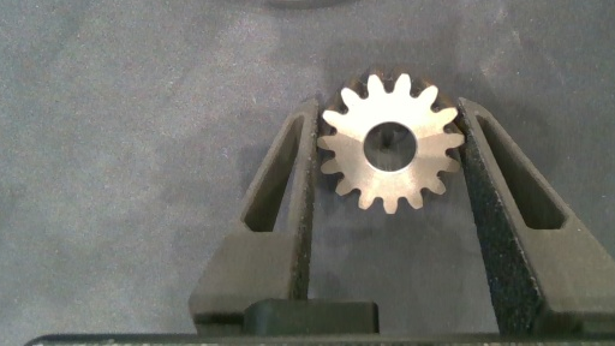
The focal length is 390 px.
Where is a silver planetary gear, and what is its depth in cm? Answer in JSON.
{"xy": [401, 111], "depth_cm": 11.4}
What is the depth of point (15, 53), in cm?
13.6
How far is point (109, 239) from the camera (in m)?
0.16
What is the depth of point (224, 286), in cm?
6.7
